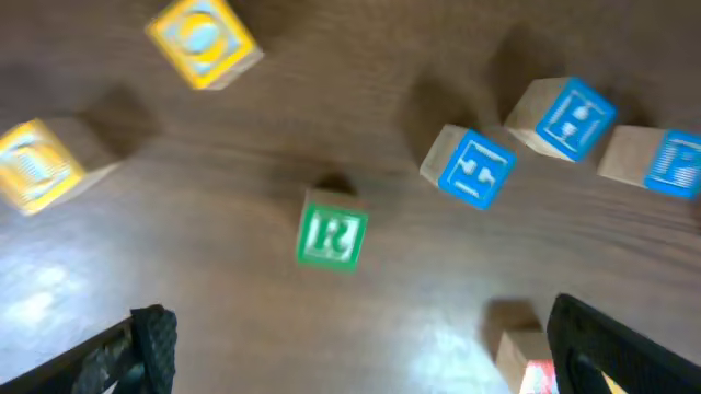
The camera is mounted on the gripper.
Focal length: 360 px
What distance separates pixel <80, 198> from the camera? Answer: around 18.6 cm
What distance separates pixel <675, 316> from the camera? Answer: around 24.2 cm
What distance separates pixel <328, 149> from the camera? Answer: around 19.1 cm
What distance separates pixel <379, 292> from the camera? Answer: around 21.7 cm
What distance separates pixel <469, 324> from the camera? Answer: around 22.9 cm
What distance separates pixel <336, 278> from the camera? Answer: around 21.2 cm
